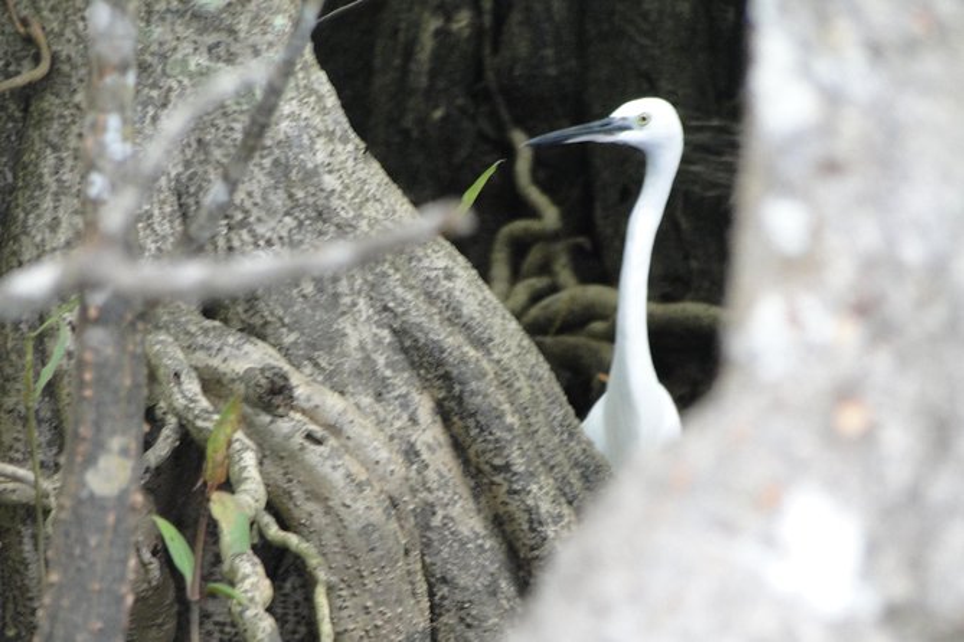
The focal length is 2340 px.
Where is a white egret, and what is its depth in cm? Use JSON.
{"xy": [630, 354], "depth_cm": 184.2}
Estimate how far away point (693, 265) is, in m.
2.266
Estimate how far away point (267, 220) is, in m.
1.493
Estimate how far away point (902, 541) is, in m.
0.930
